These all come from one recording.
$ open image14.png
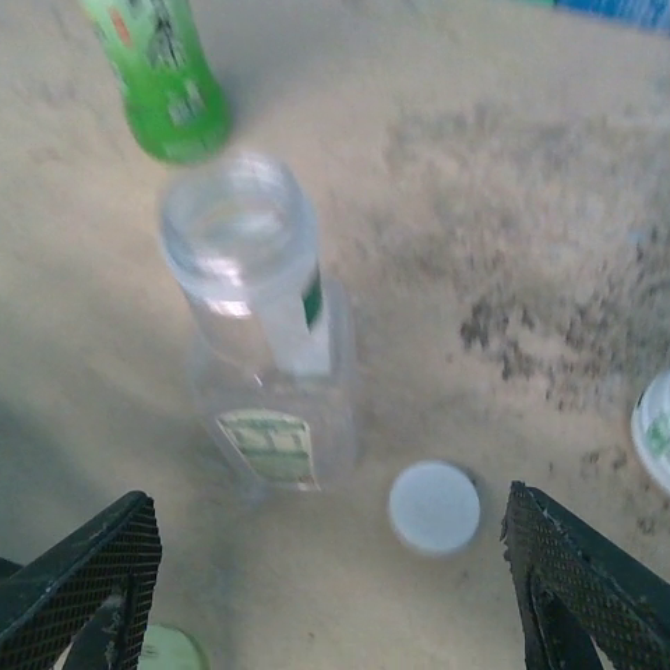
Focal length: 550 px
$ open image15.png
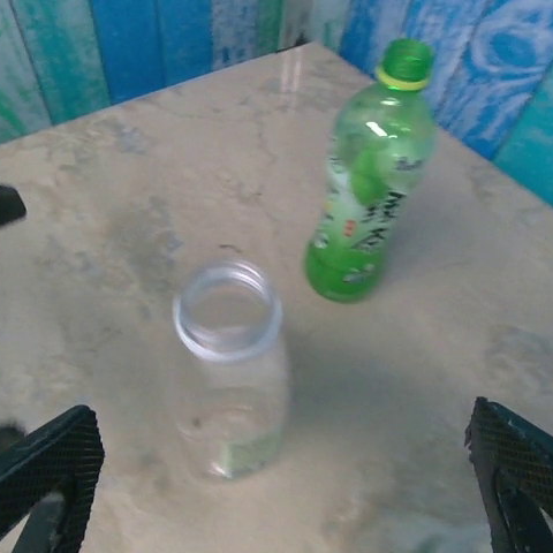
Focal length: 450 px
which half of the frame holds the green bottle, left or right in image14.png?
left
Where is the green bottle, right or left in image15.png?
right
